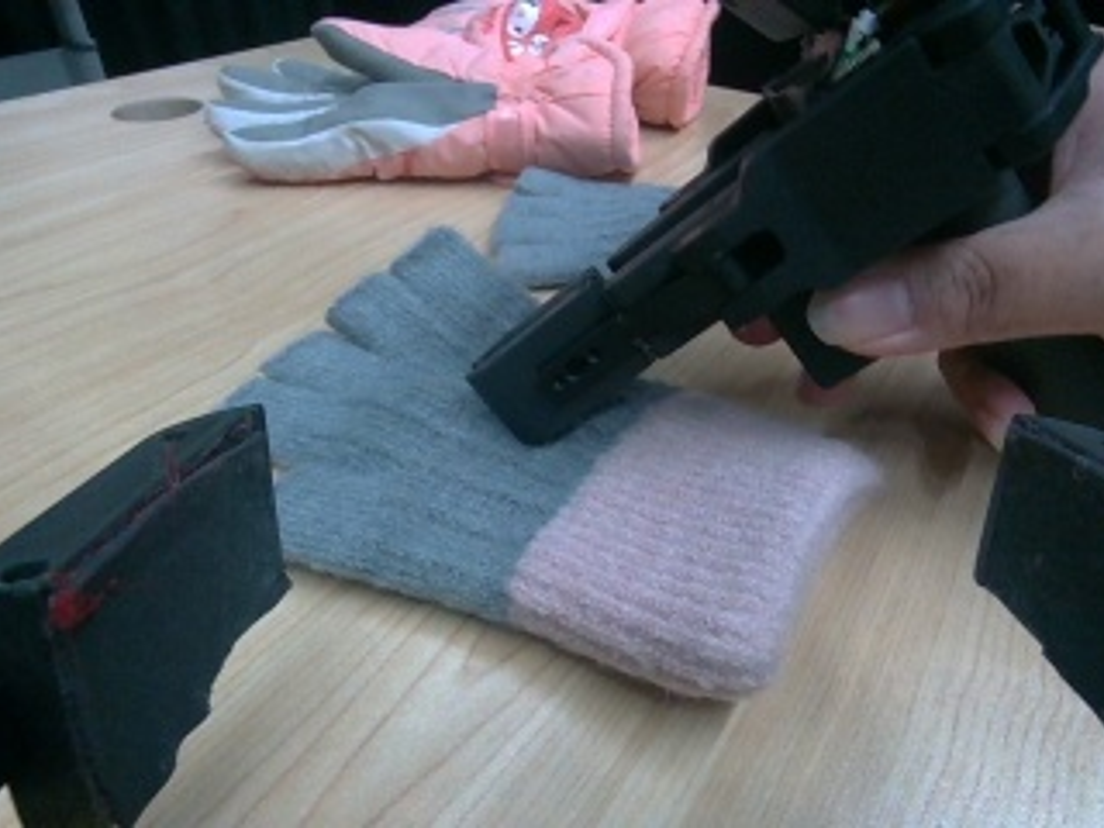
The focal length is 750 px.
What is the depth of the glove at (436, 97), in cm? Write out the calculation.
True span ≈ 19.8 cm
Endpoints: (215, 102), (629, 93)
Span in the image = √((629 − 215)² + (102 − 93)²) = 414 px
Distance from the camera = focal length × true span / span in the image = 750 × 19.8 / 414 = 35.9 cm
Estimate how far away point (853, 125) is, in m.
0.13
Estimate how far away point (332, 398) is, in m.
0.20
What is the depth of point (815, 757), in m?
0.13
